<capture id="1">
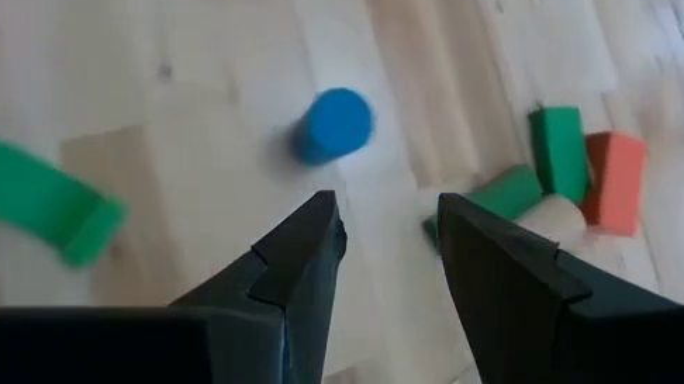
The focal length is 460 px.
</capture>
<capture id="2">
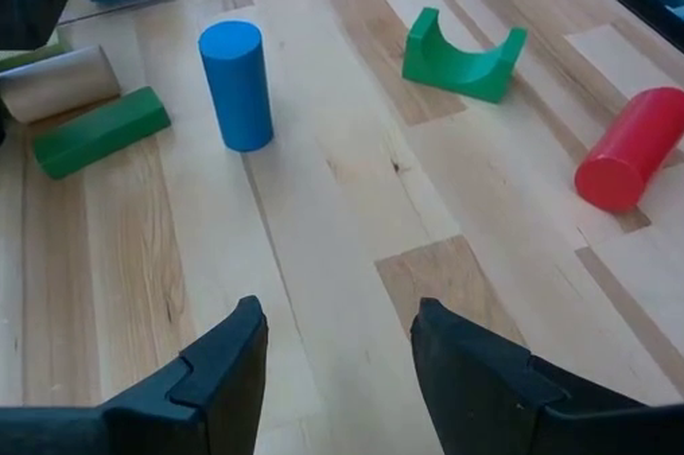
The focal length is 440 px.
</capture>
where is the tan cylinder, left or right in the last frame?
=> left
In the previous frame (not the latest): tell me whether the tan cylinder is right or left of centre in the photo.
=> right
